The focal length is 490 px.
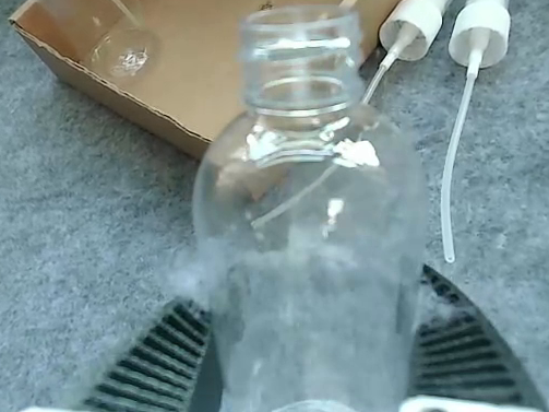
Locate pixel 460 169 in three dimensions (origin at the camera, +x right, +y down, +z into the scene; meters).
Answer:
(0.073, -0.014, 0.196)

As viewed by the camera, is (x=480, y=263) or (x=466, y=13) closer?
(x=480, y=263)

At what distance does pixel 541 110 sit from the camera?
0.656 ft

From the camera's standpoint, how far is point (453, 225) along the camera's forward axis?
0.187 meters

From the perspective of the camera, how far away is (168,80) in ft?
0.828

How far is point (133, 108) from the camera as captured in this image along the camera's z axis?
0.696 ft

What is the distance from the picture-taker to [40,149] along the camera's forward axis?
253mm

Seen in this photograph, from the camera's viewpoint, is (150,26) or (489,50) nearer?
(489,50)

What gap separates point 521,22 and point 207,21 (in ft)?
0.505

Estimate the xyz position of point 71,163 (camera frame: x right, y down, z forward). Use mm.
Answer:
(-101, -21, 244)

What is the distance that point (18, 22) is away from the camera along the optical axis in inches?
9.48

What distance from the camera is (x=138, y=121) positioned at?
23.5 cm

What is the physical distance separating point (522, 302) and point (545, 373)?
0.023 meters

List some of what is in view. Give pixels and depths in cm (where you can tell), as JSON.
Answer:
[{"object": "clear open-necked bottle", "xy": [306, 236]}, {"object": "cardboard box", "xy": [204, 33], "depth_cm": 26.2}]

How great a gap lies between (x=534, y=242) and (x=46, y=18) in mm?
246

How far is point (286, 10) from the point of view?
0.256 metres

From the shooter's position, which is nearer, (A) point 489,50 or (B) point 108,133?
(A) point 489,50
